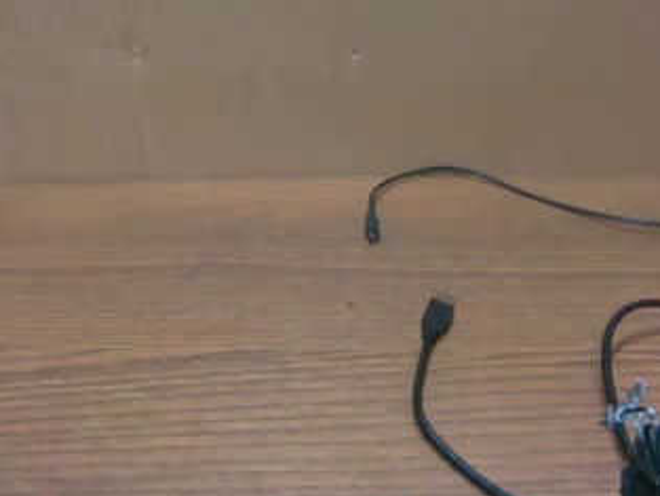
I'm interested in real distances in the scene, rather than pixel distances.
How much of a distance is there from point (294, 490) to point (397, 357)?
0.366 feet

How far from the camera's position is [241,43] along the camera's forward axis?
1.910 feet

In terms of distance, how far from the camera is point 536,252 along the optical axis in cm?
51.0

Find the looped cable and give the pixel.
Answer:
[471,475]

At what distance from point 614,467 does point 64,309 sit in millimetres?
337

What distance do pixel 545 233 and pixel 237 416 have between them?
29.1 centimetres

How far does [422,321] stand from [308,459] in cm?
12.9

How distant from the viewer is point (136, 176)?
641 mm

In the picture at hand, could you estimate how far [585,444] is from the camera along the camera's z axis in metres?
0.345

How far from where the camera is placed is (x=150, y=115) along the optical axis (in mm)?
612

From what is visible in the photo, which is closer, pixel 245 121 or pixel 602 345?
pixel 602 345

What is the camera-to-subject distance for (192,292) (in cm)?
46.6

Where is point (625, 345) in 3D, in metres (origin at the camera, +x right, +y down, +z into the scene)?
(0.172, 0.056, 0.412)

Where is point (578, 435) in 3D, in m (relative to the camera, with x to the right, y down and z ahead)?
(0.122, 0.092, 0.350)

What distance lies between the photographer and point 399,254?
1.671ft

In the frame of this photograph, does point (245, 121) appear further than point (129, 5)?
Yes

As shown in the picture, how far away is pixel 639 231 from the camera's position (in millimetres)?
535
